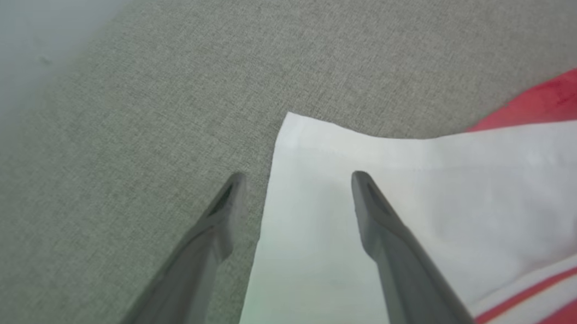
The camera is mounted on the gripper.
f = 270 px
Query: If you measured straight from the white panel at <437, 194> to the point at <239, 71> with a ruler, what would you get? (Unit: inches) Round it. Answer in a sentence.
Result: As the crow flies, the white panel at <437, 194> to the point at <239, 71> is 6 inches.
Query: Of the two, the point at <419, 294> and the point at <337, 115>, which is closest to the camera? Answer in a sentence.
Result: Out of the point at <419, 294> and the point at <337, 115>, closest to the camera is the point at <419, 294>.
Query: Can you tell how far the point at <84, 180> is from the camera? (Unit: inches) Round it. Answer in a sentence.
Result: The distance from the camera to the point at <84, 180> is 6 inches.
Query: Estimate the camera's range to the white panel at <437, 194>. (Unit: inches) Round it. Answer in a sentence.
Result: Looking through the camera, the white panel at <437, 194> is about 6 inches away.
Query: The point at <508, 86> and the point at <21, 240>: which one is nearer to the camera? Answer in a sentence.
Result: Measured from the camera, the closer of the point at <508, 86> and the point at <21, 240> is the point at <21, 240>.
